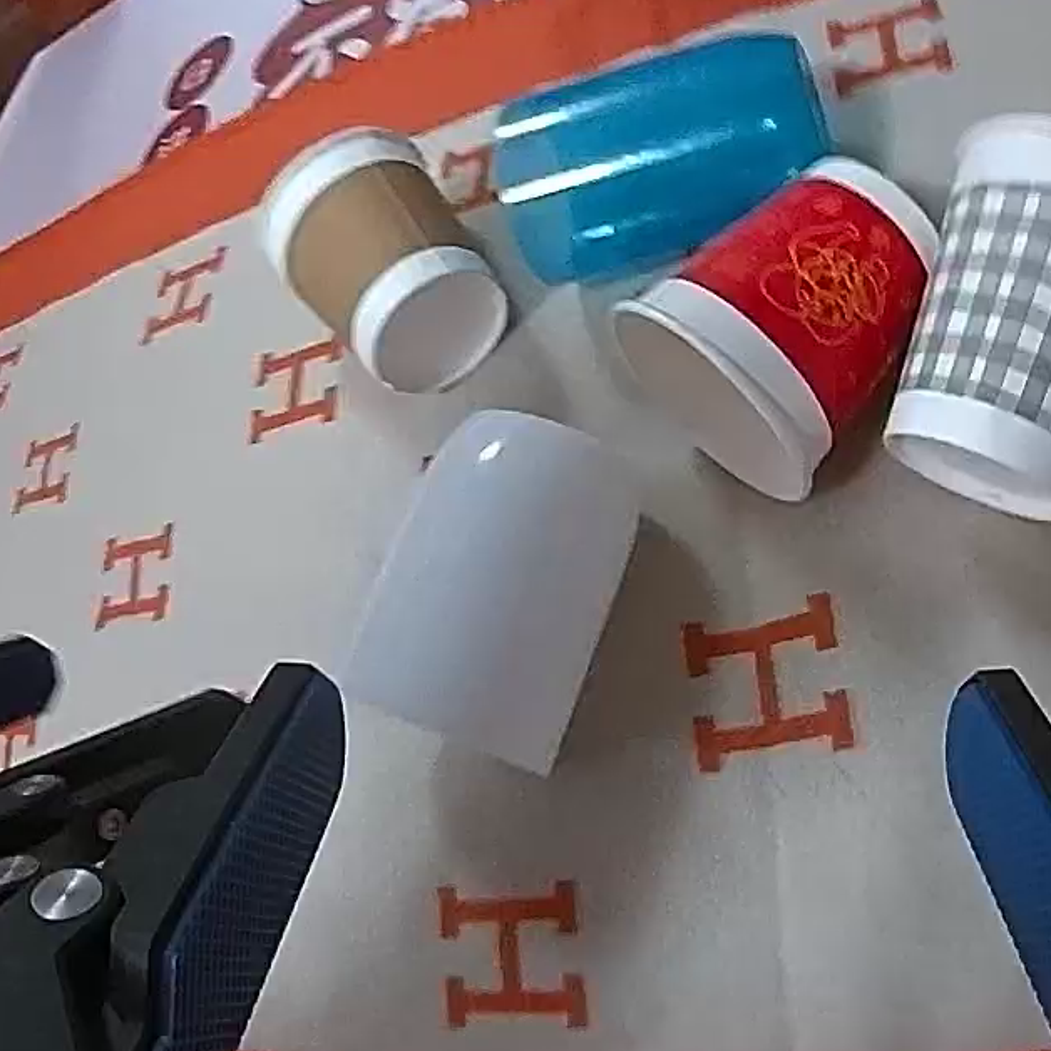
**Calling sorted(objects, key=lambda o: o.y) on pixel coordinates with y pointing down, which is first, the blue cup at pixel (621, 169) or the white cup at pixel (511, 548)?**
the blue cup

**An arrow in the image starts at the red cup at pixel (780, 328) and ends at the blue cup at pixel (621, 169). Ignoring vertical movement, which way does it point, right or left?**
left

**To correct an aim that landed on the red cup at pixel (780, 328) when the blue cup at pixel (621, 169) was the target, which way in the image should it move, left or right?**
left

